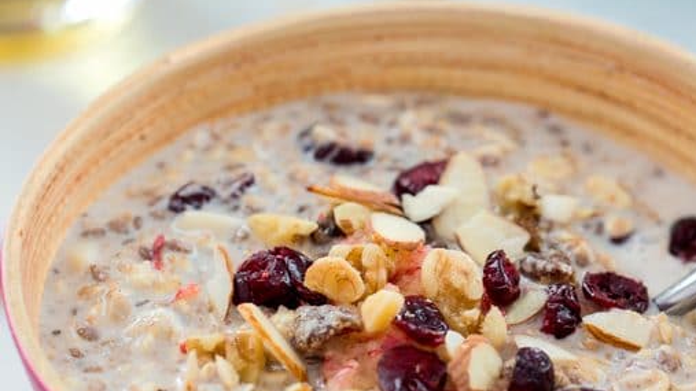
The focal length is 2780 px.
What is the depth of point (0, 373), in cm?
51.7
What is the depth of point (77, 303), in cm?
45.4
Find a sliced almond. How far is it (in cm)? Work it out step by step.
Position in the image: (357, 195)
Edges: (306, 187), (400, 203)
Apparent size = √((400 − 306)² + (203 − 187)²) = 95 px
Real size ≈ 1.6 cm
Depth = focal length × real size ÷ apparent size = 2780 × 1.6 ÷ 95 = 46.8 cm
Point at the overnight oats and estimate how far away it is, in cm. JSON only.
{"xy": [412, 313], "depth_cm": 43.8}
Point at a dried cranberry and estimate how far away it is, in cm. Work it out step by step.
Position in the image: (275, 279)
Edges: (235, 276), (324, 297)
Apparent size = √((324 − 235)² + (297 − 276)²) = 91 px
Real size ≈ 1.5 cm
Depth = focal length × real size ÷ apparent size = 2780 × 1.5 ÷ 91 = 45.8 cm
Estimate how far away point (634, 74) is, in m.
0.492
